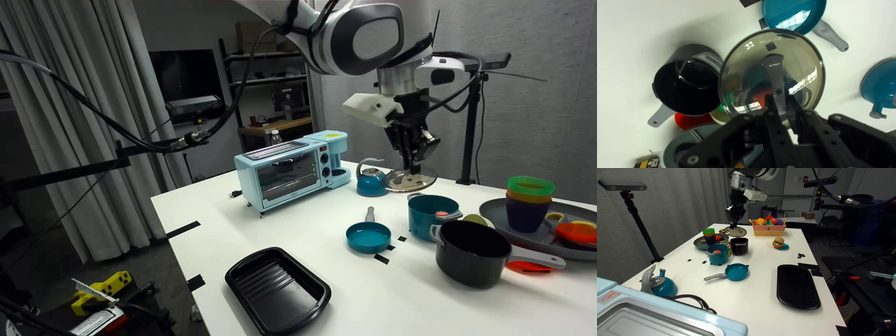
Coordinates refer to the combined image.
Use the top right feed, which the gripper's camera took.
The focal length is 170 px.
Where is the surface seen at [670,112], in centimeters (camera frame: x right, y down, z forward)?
(-14.1, 5.2, 31.7)

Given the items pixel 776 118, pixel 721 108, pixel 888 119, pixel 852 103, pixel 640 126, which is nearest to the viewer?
pixel 776 118

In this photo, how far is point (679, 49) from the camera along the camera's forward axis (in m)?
0.307

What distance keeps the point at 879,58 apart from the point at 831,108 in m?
0.164

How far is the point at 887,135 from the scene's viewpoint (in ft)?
0.331

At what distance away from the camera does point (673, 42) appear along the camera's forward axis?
1.050 feet

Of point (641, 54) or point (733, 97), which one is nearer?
point (733, 97)

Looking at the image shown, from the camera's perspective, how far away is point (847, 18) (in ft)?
1.137

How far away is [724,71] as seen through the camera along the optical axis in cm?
17.6

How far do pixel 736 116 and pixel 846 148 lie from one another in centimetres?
6.8

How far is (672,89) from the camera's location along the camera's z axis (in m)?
0.319

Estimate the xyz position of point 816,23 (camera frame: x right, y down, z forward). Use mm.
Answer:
(128, -113, 319)

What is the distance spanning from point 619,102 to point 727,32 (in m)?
0.274

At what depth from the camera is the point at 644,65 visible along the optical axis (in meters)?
0.334

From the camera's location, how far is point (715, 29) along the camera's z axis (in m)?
0.320

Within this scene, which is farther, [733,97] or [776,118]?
[733,97]

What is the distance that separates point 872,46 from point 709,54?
0.367 metres
